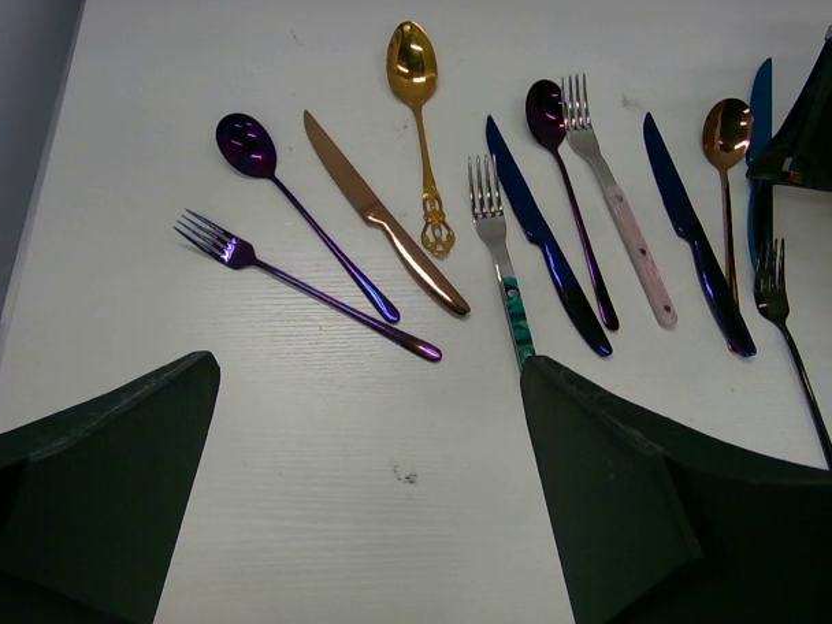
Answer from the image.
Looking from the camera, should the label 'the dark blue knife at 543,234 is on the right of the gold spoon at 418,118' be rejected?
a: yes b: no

b

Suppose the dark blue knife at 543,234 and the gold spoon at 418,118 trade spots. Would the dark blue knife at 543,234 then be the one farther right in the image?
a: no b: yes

a

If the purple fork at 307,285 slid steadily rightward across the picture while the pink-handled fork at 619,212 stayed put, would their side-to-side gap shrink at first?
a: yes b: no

a

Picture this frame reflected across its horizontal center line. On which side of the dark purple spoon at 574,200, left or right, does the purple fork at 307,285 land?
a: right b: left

b

